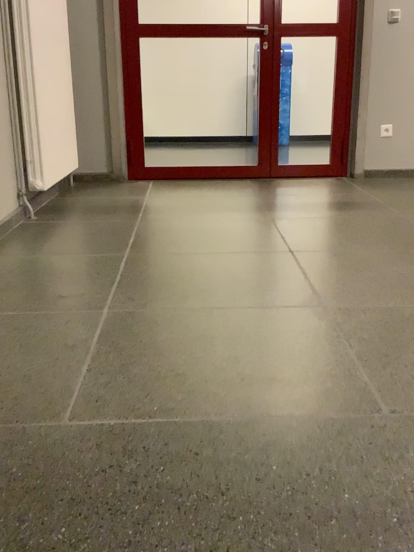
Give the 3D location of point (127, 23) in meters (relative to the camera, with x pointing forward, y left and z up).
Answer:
(4.20, 0.55, 1.75)

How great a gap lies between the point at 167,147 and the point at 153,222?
168cm

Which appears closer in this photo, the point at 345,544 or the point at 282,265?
the point at 345,544

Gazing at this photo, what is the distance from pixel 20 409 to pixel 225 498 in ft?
1.83

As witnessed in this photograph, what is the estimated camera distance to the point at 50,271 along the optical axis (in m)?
2.41

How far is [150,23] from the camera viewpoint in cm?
430

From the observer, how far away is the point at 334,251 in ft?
8.75

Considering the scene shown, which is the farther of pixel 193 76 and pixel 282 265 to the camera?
pixel 193 76

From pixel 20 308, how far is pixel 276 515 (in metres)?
1.24

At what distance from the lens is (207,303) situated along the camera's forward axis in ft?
6.81

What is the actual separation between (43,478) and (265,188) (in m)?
3.27

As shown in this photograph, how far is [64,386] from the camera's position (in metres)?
1.53

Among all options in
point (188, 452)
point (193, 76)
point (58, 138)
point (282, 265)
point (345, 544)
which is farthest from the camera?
point (193, 76)

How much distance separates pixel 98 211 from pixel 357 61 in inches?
86.7

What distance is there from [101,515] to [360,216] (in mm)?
2550

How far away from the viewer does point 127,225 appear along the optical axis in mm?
3154

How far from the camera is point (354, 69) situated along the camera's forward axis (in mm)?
4318

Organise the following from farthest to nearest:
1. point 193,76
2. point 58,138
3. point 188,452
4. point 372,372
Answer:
point 193,76 > point 58,138 > point 372,372 > point 188,452

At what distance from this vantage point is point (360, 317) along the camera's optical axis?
194 cm

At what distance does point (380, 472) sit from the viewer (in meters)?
1.19

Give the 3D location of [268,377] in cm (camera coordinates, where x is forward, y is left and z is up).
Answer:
(157, -16, -26)

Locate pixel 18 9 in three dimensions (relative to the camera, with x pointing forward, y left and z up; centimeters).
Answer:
(313, 98, 138)
